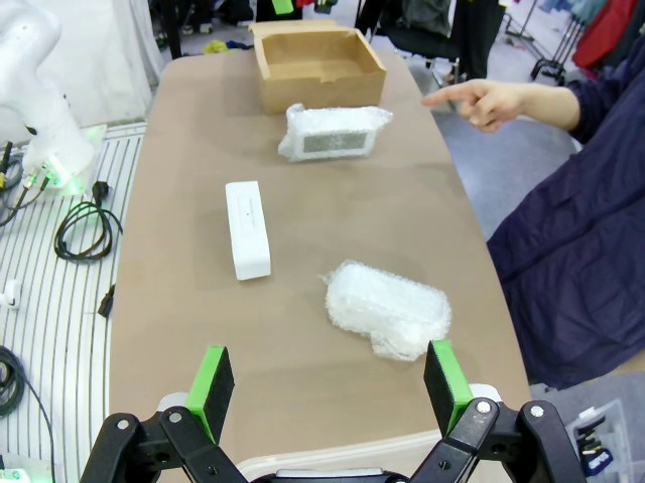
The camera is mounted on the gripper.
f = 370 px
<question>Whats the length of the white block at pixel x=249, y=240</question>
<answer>Approx. 5.4 inches</answer>
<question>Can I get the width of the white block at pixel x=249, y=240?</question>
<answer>Approx. 1.9 inches</answer>
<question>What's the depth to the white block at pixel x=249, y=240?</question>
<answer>Approx. 18.4 inches</answer>
